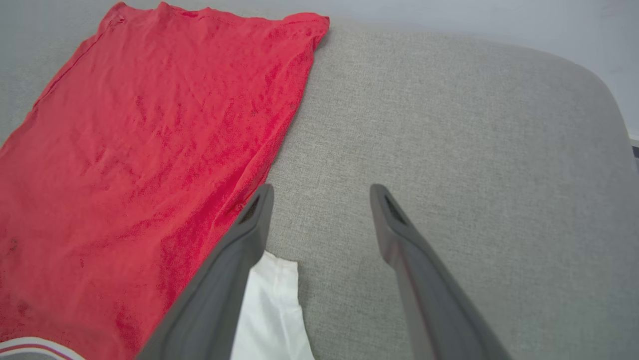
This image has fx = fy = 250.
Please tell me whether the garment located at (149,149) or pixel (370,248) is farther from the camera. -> garment located at (149,149)
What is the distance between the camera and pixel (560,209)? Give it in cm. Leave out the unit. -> 21.5
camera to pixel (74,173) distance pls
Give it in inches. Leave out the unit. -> 9.6
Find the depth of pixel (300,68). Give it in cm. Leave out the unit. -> 28.4
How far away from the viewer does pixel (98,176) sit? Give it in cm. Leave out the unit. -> 24.2
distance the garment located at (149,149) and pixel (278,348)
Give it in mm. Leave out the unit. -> 224
